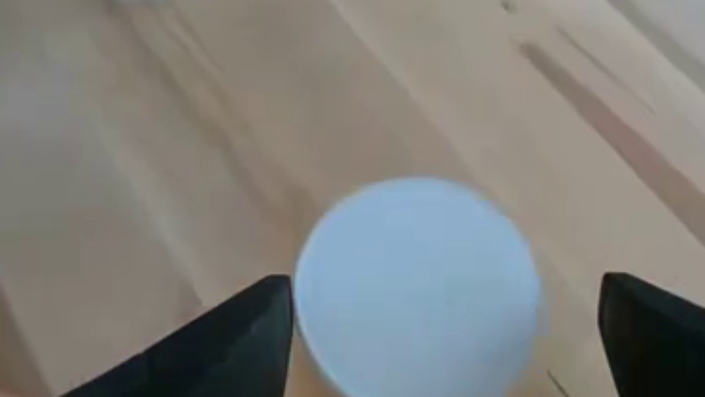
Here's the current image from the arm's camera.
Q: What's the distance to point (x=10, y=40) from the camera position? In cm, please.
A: approx. 21.0 centimeters
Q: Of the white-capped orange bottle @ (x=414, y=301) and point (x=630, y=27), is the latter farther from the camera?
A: yes
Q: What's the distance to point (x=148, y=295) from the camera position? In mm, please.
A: approx. 174 millimeters
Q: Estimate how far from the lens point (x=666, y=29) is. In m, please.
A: approx. 0.209 meters
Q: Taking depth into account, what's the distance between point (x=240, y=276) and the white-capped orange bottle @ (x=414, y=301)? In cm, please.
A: approx. 8.2 centimeters
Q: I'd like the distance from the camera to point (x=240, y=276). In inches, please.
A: approx. 6.9 inches
